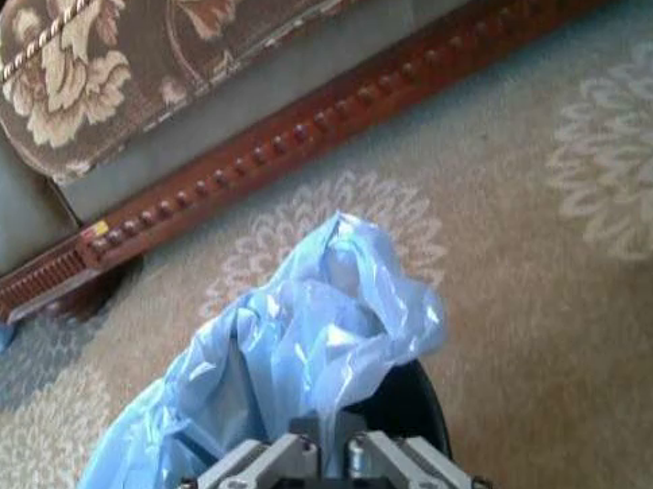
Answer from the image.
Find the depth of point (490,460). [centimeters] Approx. 47.3 centimeters
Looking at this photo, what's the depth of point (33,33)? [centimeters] Approx. 60.4 centimeters
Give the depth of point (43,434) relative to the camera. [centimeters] Approx. 75.4 centimeters
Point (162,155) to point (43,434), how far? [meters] Approx. 0.444 meters
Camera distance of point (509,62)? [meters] Approx. 0.885 meters
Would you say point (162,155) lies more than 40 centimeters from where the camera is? Yes
